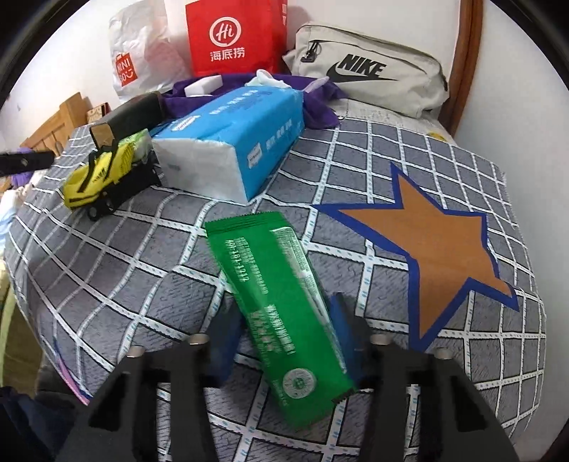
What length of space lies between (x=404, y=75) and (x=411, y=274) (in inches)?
16.73

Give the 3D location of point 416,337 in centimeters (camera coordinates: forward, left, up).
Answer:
(10.5, -7.5, -5.7)

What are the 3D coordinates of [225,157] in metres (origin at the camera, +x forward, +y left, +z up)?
(0.137, 0.043, 0.057)

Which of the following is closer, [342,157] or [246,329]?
[246,329]

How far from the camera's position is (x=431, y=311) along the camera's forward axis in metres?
0.111

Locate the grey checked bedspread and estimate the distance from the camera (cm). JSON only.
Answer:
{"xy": [142, 266], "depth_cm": 13.2}

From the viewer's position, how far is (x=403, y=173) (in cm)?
20.5

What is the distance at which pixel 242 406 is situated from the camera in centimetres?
8.7

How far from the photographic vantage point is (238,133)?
0.135 metres

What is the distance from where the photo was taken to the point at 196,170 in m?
0.154

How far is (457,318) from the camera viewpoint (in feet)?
0.354

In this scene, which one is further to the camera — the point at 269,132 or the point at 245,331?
the point at 269,132

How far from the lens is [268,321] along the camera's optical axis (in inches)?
4.08

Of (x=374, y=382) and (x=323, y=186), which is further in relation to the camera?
(x=323, y=186)

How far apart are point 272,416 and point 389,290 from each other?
97mm

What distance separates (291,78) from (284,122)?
286 mm

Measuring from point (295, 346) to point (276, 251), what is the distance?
0.172 feet

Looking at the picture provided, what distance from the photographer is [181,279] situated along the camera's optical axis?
0.385 ft

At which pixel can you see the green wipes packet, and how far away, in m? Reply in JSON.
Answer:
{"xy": [280, 309], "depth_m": 0.107}
